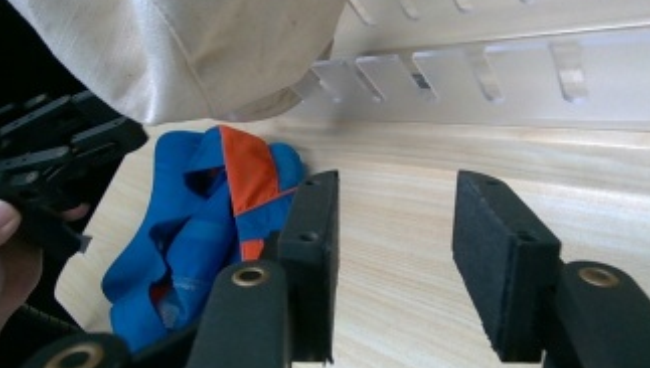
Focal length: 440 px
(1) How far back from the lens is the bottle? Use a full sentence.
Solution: I can't spot any bottle.
